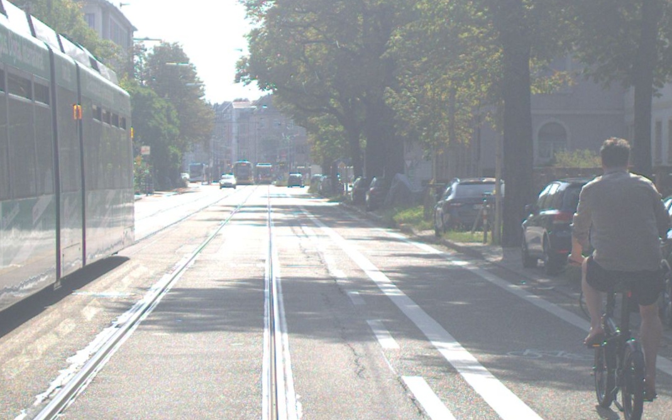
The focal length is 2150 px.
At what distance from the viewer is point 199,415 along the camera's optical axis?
1373 cm

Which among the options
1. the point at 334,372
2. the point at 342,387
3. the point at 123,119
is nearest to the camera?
the point at 342,387

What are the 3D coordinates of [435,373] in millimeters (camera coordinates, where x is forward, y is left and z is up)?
(16797, -774, -1266)

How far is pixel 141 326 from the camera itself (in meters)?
22.0

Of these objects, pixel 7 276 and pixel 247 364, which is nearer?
pixel 247 364

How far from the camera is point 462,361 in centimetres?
1825

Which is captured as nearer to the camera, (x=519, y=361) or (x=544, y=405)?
(x=544, y=405)

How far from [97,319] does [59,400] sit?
26.0ft

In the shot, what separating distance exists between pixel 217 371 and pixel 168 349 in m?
2.23

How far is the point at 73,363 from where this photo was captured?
1762 cm

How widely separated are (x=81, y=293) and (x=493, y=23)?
15.4m

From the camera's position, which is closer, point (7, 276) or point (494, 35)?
point (7, 276)

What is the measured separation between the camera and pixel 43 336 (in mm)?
20453

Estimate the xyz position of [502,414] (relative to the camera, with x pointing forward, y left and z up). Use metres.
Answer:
(14.40, -1.11, -1.35)

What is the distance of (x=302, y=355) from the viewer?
18591 mm

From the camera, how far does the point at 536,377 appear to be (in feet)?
56.6

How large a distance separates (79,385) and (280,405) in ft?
6.43

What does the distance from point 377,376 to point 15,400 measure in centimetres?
332

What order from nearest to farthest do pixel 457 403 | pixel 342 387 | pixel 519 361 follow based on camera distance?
pixel 457 403
pixel 342 387
pixel 519 361

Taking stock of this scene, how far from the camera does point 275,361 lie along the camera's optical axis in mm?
17739

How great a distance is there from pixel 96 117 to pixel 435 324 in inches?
279

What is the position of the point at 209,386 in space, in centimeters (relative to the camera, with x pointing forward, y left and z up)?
(1553, 91, -126)

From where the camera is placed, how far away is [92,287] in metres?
28.7
